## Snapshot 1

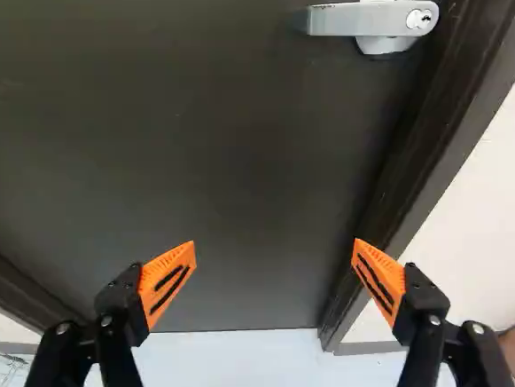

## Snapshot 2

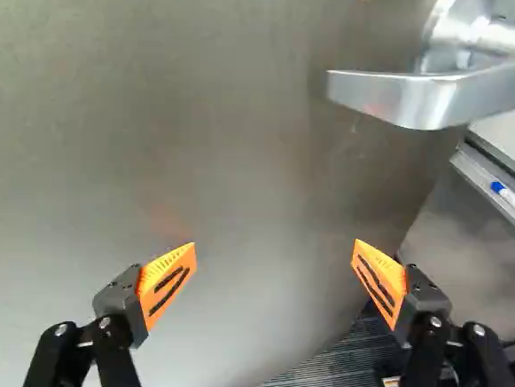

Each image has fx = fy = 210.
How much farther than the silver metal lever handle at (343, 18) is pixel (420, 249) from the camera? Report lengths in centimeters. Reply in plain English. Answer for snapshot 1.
I'd say 26.4 centimetres.
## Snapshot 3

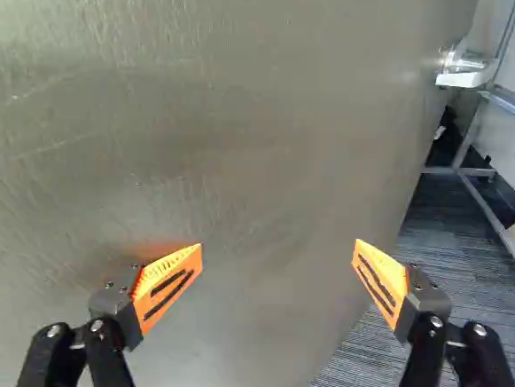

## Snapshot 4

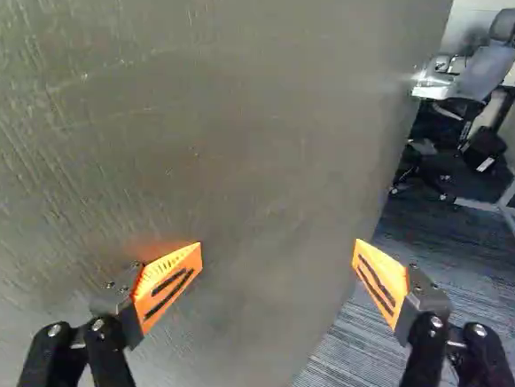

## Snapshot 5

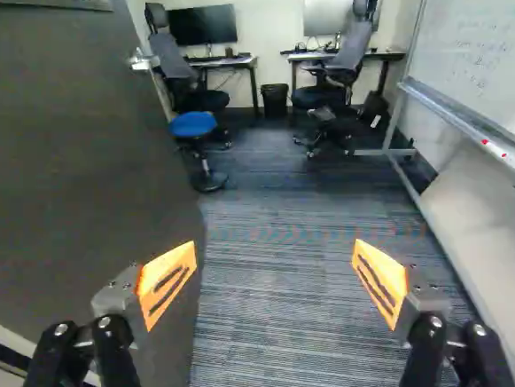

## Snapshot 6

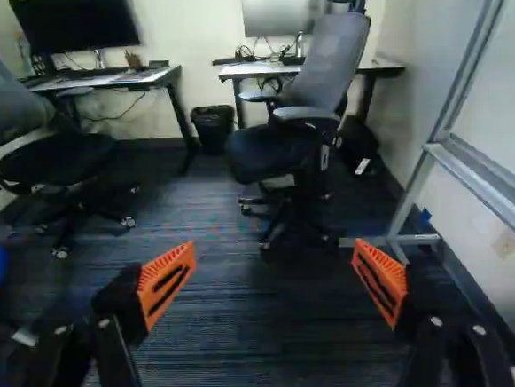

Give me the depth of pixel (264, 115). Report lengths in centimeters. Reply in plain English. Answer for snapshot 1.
Estimated at 32.2 centimetres.
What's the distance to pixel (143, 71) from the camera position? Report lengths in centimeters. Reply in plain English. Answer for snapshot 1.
Approximately 29.6 centimetres.
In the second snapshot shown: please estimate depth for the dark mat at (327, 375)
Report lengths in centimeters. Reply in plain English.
The depth is 75.7 centimetres.
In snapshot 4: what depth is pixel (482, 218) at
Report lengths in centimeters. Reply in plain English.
That's 136.3 centimetres.
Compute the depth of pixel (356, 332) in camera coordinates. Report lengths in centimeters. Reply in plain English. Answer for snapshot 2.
I'd estimate 83.4 centimetres.
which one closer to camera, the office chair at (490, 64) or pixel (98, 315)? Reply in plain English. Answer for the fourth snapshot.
I'd say pixel (98, 315).
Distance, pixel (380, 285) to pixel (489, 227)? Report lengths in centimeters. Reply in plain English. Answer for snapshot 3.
approx 167.3 centimetres
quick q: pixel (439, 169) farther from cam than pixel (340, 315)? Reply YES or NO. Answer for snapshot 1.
NO
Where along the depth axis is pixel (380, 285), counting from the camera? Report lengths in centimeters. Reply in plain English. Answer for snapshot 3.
The depth is 13.1 centimetres.
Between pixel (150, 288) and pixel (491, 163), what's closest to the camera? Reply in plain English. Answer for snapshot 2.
Going with pixel (150, 288).
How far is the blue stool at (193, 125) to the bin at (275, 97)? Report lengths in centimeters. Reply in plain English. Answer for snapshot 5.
Looks like 170.4 centimetres.
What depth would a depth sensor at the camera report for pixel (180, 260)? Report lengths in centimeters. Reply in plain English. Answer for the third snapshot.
Somewhere near 15.6 centimetres.
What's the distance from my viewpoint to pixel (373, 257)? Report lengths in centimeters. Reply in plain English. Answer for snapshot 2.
14.5 centimetres, roughly.
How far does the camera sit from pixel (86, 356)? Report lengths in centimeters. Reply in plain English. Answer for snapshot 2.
It's about 10.9 centimetres away.
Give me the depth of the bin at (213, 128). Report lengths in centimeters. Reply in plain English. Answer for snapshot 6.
That's 191.8 centimetres.
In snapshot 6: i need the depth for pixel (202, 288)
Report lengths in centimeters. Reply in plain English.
105.0 centimetres, roughly.
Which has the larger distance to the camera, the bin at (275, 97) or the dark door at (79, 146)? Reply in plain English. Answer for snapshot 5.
The bin is the more distant one.
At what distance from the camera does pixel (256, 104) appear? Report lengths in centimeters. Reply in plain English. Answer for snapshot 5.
Estimated at 300.8 centimetres.
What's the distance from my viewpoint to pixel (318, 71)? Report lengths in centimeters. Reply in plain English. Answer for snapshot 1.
I'd say 28.2 centimetres.
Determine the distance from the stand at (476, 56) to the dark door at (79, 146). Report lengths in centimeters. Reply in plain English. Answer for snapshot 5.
About 147.3 centimetres, straight-line.
